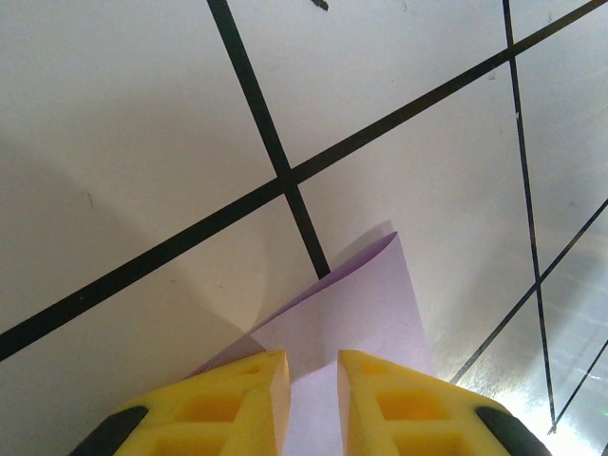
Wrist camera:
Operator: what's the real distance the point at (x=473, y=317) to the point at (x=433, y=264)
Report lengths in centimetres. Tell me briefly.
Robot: The real-world distance between the point at (x=473, y=317) and the point at (x=433, y=264) is approximately 3.7cm.
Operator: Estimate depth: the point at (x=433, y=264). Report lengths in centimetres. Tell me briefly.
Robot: Along the camera's viewing axis, the point at (x=433, y=264) is 12.2cm out.
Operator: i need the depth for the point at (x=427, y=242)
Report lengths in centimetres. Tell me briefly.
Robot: From the lens, the point at (x=427, y=242) is about 11.8cm away.
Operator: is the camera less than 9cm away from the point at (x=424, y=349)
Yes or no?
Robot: No
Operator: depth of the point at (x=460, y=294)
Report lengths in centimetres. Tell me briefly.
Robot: The point at (x=460, y=294) sits 13.3cm from the camera.
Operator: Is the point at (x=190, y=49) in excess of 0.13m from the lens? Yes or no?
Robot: No
